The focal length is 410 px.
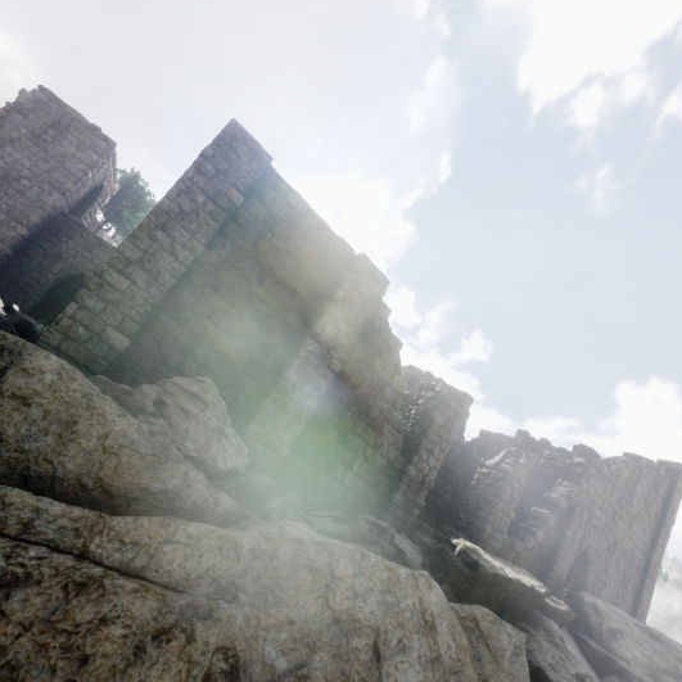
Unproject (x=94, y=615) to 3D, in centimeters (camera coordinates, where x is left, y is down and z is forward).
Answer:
(288, 321, 459)

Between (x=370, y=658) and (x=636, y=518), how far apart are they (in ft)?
75.6

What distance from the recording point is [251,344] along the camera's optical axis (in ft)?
34.1

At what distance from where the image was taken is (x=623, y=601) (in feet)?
71.5

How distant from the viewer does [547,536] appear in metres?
17.8

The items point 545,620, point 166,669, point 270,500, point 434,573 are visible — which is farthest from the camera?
point 545,620

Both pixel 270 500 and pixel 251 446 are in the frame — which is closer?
pixel 270 500

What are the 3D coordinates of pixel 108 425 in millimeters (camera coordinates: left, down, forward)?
(3738, 1367, 6424)

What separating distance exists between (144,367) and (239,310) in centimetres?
259

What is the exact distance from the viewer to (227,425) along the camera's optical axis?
779 cm

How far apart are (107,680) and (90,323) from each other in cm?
619

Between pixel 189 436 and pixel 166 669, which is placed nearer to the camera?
pixel 166 669

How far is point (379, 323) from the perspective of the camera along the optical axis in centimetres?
1268

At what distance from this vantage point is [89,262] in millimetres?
22438

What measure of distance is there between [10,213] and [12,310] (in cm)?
1411

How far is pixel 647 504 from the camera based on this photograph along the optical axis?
23.2 meters

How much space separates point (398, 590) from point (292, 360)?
18.8 feet

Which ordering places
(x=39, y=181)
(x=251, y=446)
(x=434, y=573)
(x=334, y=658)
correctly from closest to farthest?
(x=334, y=658) < (x=251, y=446) < (x=434, y=573) < (x=39, y=181)

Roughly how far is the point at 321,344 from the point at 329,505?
4.67m

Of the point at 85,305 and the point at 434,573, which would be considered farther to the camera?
the point at 434,573

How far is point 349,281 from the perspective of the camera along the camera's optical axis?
459 inches

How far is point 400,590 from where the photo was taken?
23.2ft

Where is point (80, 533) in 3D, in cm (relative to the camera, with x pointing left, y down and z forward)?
(337, 249, 511)
